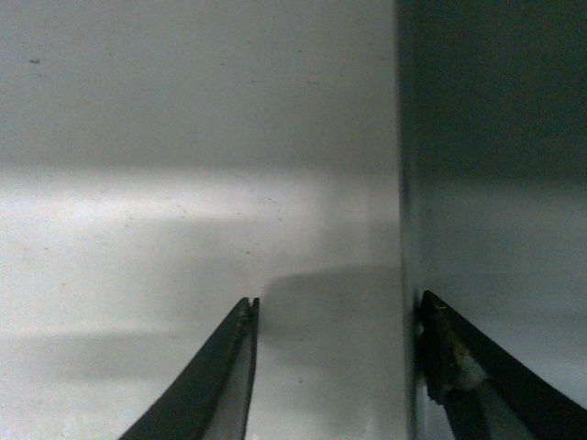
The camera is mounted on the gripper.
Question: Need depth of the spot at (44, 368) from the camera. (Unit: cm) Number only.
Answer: 10.2

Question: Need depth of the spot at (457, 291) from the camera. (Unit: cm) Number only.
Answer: 10.4

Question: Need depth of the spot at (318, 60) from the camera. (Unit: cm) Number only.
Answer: 10.6

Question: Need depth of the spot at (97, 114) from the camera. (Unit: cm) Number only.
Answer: 10.8

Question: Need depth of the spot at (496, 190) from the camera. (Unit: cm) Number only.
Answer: 10.6

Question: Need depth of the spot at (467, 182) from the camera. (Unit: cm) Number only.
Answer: 10.6

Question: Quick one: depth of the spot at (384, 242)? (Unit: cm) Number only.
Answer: 9.9

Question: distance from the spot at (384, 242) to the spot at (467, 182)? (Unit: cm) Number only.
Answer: 3.1

